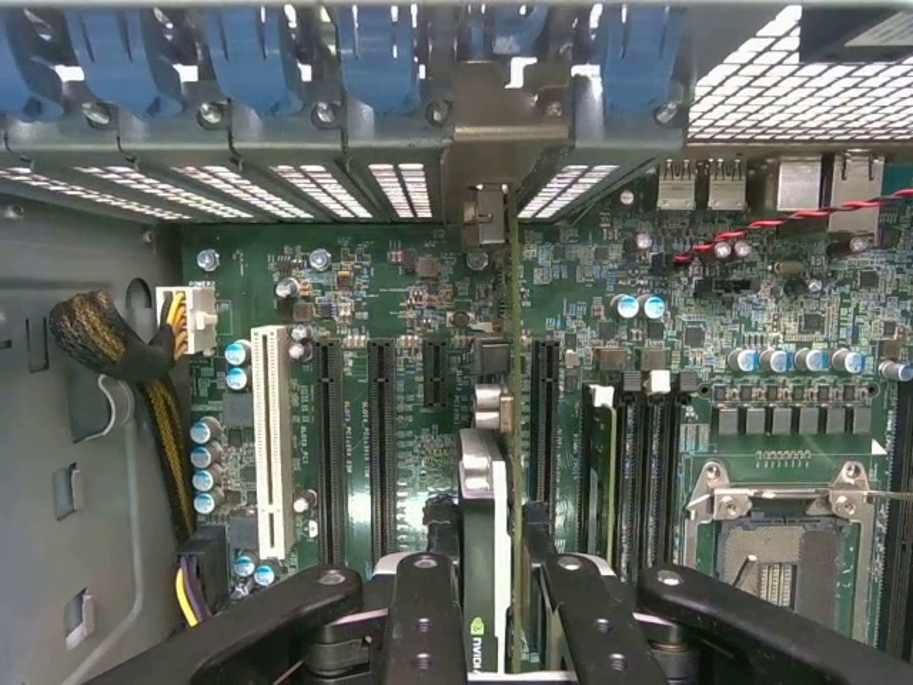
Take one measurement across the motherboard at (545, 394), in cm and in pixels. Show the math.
Actual size: about 27.5 cm
Opposite edges: (190, 369), (898, 419)
Size in the image = sqrt((898 - 190)^2 + (419 - 369)^2) = 710 px
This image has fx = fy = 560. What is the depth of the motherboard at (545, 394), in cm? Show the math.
Depth = focal length * actual size / size in the image = 560 * 27.5 / 710 = 21.7 cm
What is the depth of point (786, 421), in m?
0.213
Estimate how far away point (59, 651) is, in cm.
15.4
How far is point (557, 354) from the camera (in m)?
0.211
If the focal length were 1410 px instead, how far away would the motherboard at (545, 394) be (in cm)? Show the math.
Depth = focal length * actual size / size in the image = 1410 * 27.5 / 710 = 54.6 cm
